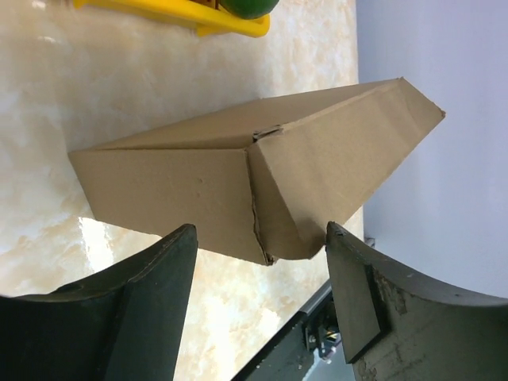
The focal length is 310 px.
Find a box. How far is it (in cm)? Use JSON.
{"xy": [258, 172], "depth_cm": 14.2}
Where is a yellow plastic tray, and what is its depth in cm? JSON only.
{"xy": [187, 13], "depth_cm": 25.2}
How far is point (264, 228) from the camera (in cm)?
15.3
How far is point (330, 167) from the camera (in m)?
0.18
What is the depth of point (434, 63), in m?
0.68
